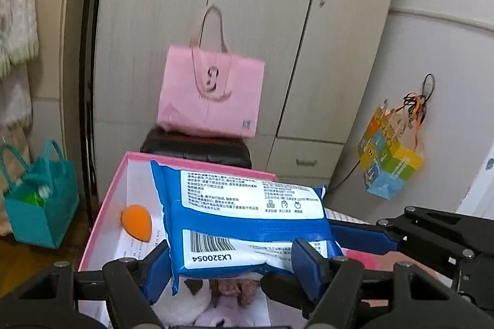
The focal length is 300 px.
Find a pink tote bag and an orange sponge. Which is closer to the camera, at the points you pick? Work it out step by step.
Pink tote bag: pixel (211, 97), depth ≈ 90.5 cm
Orange sponge: pixel (136, 223), depth ≈ 38.4 cm
Comparison: 38.4 < 90.5
Answer: orange sponge
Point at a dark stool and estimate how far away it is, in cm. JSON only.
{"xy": [195, 147], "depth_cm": 93.2}
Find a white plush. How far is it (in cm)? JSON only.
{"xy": [181, 307], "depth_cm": 26.8}
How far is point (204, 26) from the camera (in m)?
0.89
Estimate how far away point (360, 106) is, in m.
1.19
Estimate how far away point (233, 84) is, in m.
0.91
